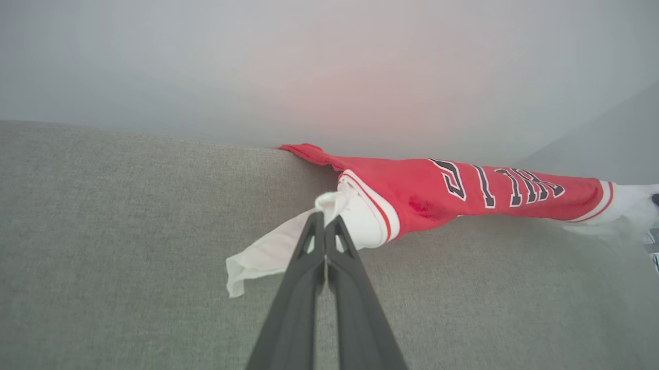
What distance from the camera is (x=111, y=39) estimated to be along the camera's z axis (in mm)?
275

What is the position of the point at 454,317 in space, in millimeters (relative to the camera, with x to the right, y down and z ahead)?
(120, 115, 237)

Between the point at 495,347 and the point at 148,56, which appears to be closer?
the point at 495,347

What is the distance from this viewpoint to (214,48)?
0.296 metres

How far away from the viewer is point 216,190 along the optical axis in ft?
0.719

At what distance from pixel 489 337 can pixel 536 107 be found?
384 mm

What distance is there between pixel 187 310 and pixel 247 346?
0.157 feet

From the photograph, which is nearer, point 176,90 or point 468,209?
point 468,209

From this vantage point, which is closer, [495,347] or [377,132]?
[495,347]

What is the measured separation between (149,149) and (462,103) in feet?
1.396

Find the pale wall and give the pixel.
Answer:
[330, 66]

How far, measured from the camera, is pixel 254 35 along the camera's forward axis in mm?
285

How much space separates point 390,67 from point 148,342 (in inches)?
14.74

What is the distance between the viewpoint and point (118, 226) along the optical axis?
7.01 inches

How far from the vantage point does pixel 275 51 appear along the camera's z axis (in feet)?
0.997

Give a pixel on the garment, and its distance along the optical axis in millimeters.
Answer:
(443, 200), 189 millimeters

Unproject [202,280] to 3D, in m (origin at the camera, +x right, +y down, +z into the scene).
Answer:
(-0.091, 0.060, 0.179)

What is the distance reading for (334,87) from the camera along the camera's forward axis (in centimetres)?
35.8

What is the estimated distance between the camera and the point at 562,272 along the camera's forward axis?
13.39 inches
